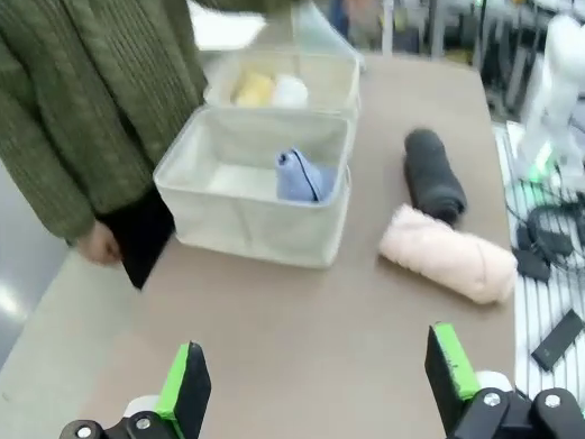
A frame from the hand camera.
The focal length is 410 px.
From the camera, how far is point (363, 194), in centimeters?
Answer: Point (363, 194) sits about 74.7 centimeters away.
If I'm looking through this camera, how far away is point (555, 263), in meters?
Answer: Its depth is about 0.761 meters.
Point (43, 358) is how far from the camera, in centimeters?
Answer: Looks like 143.2 centimeters.
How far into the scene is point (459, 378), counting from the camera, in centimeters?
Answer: Maybe 10.2 centimeters.
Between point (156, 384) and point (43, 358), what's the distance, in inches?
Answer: That's roughly 51.3 inches.
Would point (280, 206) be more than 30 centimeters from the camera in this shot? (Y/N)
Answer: Y
